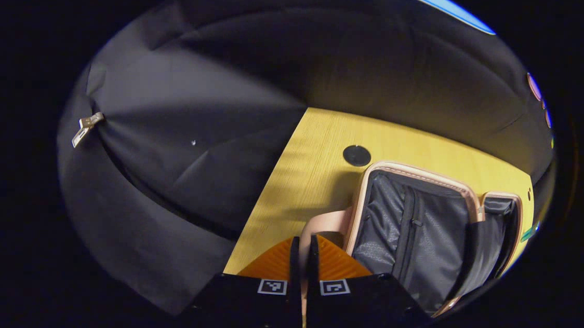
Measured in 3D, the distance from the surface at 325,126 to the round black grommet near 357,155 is 94 mm.
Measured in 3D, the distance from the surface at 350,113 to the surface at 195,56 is 333 mm.
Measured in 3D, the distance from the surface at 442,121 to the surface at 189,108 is 495 mm.
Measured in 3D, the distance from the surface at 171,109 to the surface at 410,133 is 484 mm.
